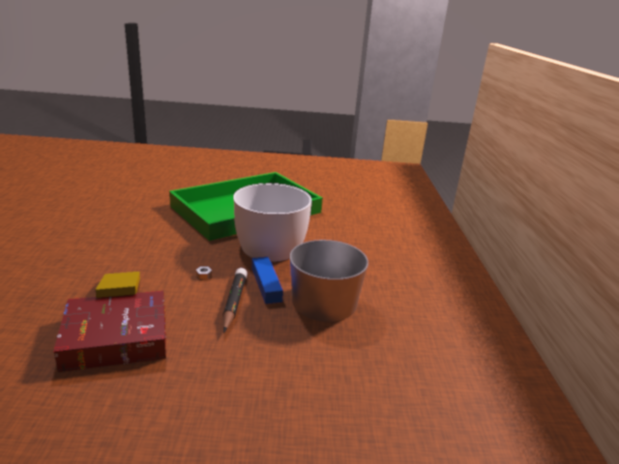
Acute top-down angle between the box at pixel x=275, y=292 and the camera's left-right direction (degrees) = 73°
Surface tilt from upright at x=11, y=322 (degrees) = 90°
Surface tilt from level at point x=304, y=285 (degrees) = 84°
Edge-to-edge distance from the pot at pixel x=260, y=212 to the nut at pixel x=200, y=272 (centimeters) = 7 cm
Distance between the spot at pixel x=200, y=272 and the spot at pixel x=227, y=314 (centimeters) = 12 cm
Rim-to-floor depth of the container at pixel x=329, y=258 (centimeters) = 7 cm
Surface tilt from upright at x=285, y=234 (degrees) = 5°
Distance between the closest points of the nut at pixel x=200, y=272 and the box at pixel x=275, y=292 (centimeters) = 6 cm
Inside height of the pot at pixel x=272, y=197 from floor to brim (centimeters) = 9 cm
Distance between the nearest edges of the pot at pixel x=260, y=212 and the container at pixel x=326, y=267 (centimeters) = 6 cm
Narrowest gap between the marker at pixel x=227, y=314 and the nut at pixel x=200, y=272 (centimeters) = 4 cm
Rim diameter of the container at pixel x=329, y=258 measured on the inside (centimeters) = 10 cm
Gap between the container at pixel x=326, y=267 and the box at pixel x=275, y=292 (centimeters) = 1 cm
